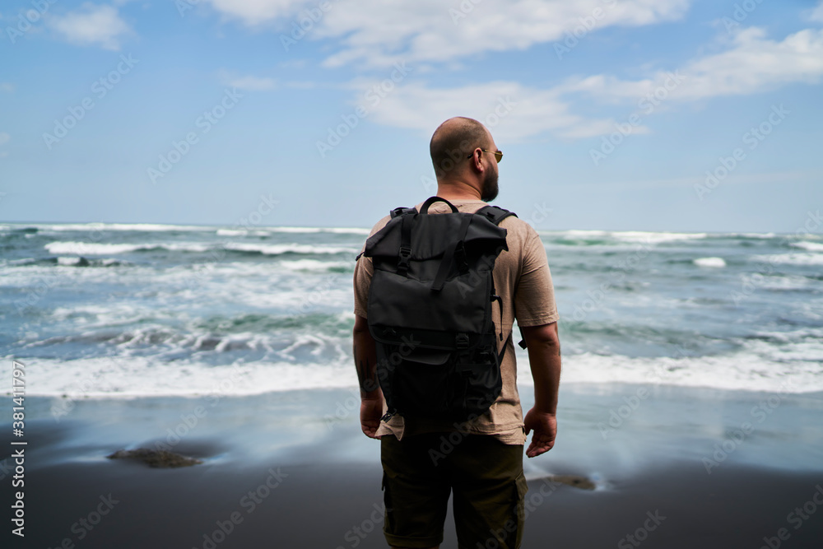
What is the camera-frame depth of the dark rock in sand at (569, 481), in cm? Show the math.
Edge pixels: (550, 477), (595, 486)
Real size across the line of sight ≈ 31.4 cm
Size in pixels = √((595 - 550)² + (486 - 477)²) = 46 px
Focal length ≈ 560 px
Depth = focal length · real size / size in pixels = 560 · 31.4 / 46 = 382.3 cm
